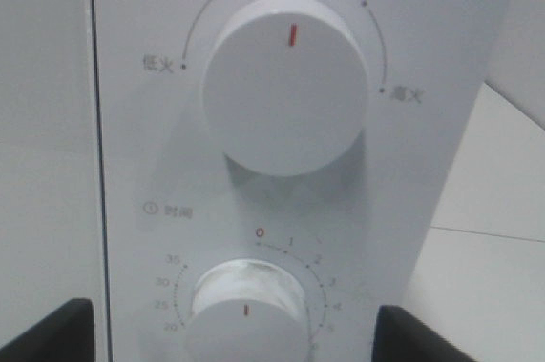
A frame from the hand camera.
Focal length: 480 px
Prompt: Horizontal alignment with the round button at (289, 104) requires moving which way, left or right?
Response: right

